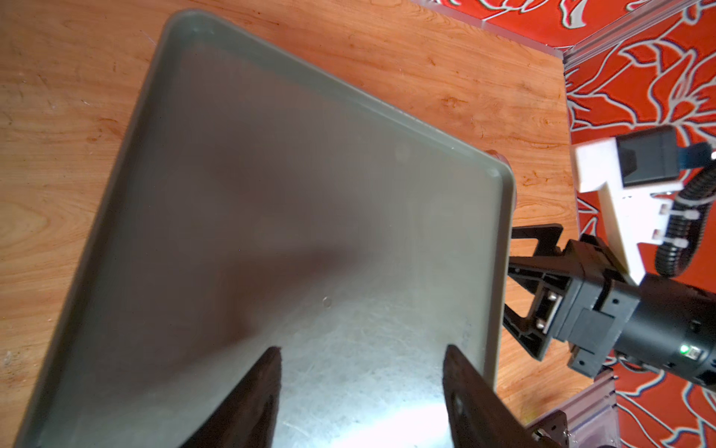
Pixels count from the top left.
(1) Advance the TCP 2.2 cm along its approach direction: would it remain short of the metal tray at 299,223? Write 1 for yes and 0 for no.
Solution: 1
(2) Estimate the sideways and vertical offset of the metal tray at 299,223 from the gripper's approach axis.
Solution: 3.0 cm left, 3.0 cm up
